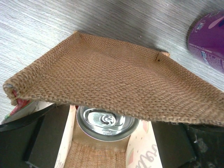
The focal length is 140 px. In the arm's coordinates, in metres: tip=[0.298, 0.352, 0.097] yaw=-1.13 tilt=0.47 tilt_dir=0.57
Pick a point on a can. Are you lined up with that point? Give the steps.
Can: pixel (110, 140)
Spot straight below the gripper: (108, 101)
Gap right in the picture ≈ 0.004 m
Gap up in the picture ≈ -0.022 m
Picture right, in the arm's axes = (cos(yaw), sin(yaw)) = (cos(-1.13), sin(-1.13)) = (0.427, -0.904)
Picture up, in the arm's axes = (-sin(yaw), cos(yaw)) = (0.904, 0.427)
Move = gap right × picture right + gap up × picture up = 0.004 × (0.427, -0.904) + (-0.022) × (0.904, 0.427) = (-0.018, -0.013) m
Target = tip + move = (0.298, 0.352) + (-0.018, -0.013) = (0.280, 0.339) m
Length of the move = √((-0.018)² + (-0.013)²) = 0.022 m
Lined up (within 0.02 m)? 0.022 ≥ 0.02, so no
